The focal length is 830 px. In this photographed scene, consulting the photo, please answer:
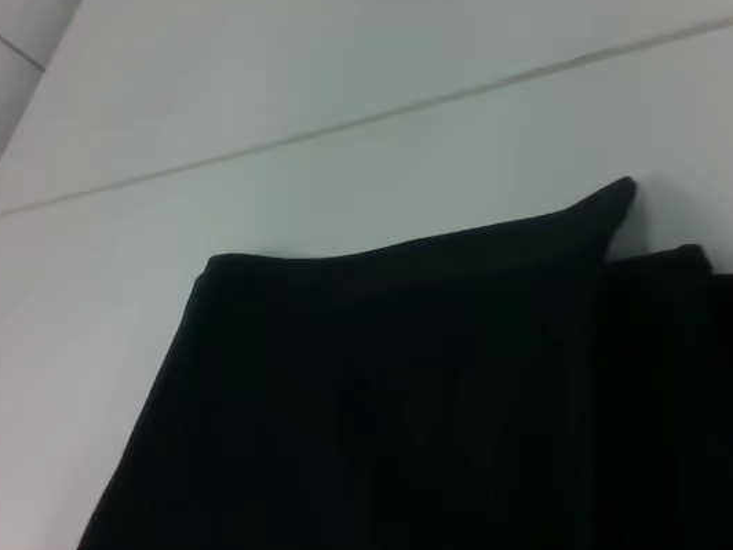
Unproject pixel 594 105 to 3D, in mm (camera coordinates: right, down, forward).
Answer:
(91, -68, 336)

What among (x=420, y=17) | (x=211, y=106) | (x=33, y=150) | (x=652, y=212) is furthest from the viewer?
(x=33, y=150)

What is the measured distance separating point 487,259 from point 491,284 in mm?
13

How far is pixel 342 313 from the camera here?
1.163ft

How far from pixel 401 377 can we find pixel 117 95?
450 mm

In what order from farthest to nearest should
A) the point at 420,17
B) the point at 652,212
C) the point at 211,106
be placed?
the point at 211,106 → the point at 420,17 → the point at 652,212

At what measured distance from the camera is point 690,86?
31.0 cm

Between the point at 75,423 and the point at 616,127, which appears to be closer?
the point at 616,127

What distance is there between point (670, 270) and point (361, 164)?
0.18 m

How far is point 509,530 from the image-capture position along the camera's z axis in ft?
0.84

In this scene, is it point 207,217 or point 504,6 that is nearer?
point 504,6

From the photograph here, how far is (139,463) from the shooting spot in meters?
0.37

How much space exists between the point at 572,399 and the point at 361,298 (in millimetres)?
114

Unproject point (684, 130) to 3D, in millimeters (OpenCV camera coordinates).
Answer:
(114, -52, 302)

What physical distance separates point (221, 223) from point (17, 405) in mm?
175

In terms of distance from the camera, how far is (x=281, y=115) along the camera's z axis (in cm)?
48.8

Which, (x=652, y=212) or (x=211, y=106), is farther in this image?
(x=211, y=106)

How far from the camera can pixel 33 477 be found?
45.8cm

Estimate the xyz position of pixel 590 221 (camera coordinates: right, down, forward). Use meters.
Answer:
(0.081, -0.019, 0.303)

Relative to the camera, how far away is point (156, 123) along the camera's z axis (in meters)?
0.59

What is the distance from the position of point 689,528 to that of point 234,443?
183 mm

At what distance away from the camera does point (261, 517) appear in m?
0.32

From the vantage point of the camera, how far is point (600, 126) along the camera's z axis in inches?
12.93
